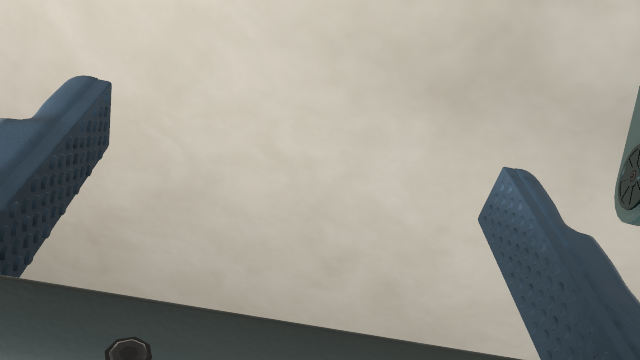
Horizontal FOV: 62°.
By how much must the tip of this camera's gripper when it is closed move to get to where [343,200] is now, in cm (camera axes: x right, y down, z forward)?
(8.6, 8.0, 174.5)

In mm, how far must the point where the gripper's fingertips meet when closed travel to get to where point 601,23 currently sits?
1353

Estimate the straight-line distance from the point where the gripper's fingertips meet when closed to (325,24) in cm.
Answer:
136.9

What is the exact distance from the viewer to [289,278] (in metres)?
2.31

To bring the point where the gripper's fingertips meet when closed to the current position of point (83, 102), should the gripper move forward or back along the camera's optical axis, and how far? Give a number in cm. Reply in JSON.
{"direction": "back", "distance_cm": 2.6}

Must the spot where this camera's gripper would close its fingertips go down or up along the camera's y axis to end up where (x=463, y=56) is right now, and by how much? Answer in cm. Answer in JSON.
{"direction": "up", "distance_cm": 32.0}

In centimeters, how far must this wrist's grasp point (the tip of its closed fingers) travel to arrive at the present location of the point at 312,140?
159.9

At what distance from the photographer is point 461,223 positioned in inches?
71.77

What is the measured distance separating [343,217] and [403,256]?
0.921 feet

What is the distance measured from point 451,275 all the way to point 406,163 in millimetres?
560

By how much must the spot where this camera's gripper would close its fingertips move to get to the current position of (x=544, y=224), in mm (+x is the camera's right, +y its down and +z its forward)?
(58, 18, -22)

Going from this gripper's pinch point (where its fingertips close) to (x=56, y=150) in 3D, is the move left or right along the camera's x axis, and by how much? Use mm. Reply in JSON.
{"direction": "left", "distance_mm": 51}

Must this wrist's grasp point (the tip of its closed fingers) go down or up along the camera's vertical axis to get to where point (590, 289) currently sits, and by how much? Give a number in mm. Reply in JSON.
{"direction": "down", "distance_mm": 30}

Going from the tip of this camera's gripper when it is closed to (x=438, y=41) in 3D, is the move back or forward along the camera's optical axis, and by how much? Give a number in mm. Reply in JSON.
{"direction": "forward", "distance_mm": 1252}

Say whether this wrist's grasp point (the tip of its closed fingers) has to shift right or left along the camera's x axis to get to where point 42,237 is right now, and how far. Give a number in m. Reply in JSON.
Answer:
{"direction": "left", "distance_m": 0.055}

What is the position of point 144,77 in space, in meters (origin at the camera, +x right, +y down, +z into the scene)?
(-0.576, -0.337, 1.753)

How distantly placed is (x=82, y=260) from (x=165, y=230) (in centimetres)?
65.8

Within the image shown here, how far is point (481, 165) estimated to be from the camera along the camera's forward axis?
5.373ft

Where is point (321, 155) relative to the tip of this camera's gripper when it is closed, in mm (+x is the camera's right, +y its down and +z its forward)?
(8, -75, 1628)

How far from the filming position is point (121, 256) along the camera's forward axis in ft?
8.35
